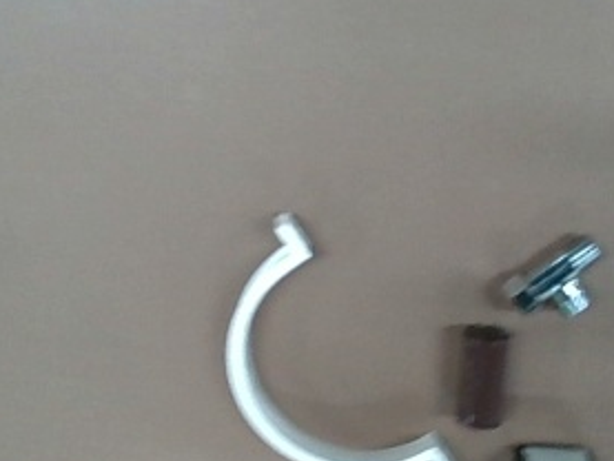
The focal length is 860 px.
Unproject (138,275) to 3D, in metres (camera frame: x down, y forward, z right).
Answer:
(0.029, 0.549, -0.107)

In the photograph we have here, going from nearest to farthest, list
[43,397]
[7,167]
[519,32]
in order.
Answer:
1. [519,32]
2. [7,167]
3. [43,397]

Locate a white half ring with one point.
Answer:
(247, 377)

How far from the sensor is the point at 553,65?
1.644 ft

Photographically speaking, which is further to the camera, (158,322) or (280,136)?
(158,322)

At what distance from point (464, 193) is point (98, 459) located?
0.304 meters

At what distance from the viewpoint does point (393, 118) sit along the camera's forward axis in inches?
20.27

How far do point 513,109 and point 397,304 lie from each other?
0.139 meters

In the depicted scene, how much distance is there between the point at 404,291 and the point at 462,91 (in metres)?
0.127

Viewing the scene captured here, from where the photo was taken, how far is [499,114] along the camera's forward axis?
51.0 centimetres

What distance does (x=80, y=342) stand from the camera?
56.3cm

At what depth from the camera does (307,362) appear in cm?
55.6

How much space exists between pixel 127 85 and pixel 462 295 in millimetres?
241

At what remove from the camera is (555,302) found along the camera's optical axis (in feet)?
1.751

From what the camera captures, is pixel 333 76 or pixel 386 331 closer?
pixel 333 76

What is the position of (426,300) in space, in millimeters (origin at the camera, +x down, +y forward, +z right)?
(44, 540, 76)

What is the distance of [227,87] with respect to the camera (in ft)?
1.698

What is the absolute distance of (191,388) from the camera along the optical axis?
0.566 meters
